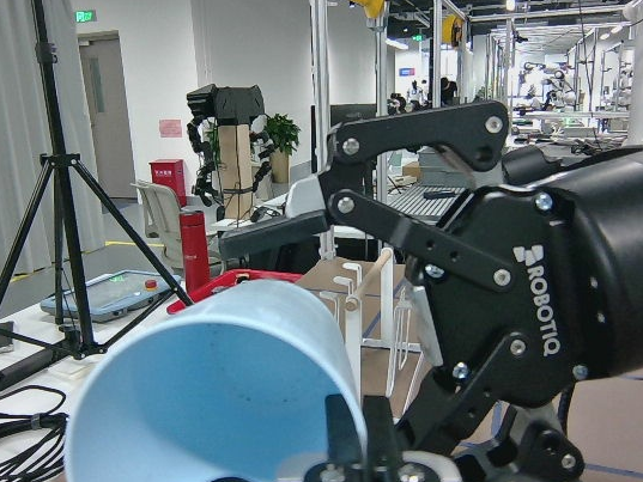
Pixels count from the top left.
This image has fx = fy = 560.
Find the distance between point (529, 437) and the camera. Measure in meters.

0.203

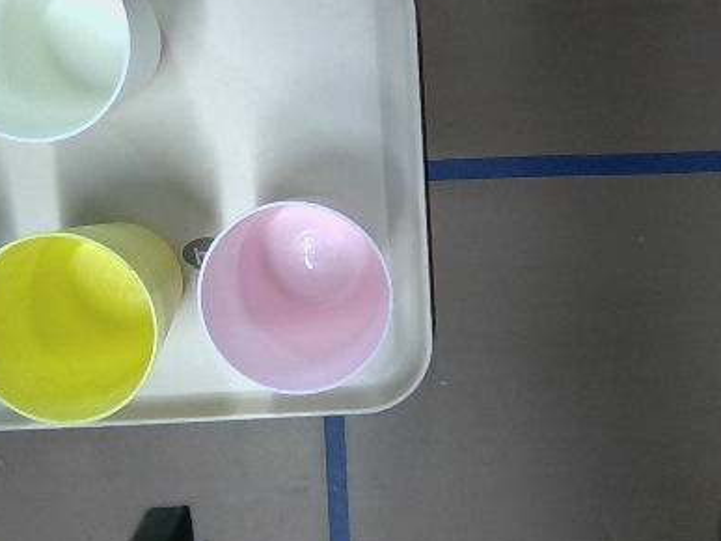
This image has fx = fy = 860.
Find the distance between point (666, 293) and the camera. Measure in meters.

0.417

